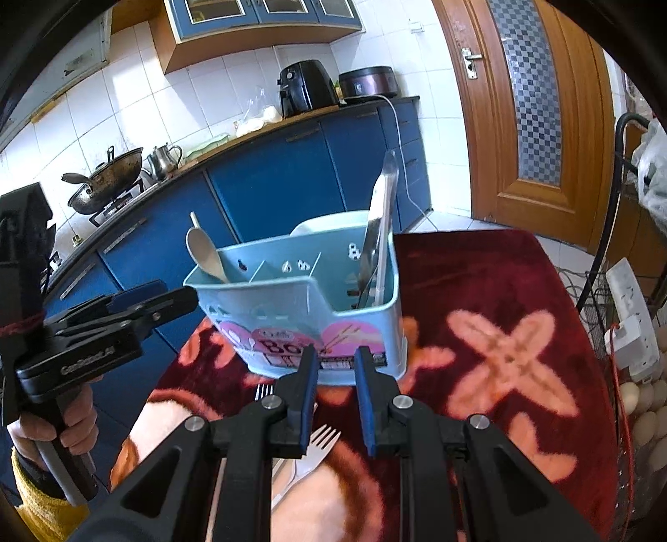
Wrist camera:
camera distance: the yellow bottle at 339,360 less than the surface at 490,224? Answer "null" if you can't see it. null
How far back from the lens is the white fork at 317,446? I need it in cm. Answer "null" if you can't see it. 19.5
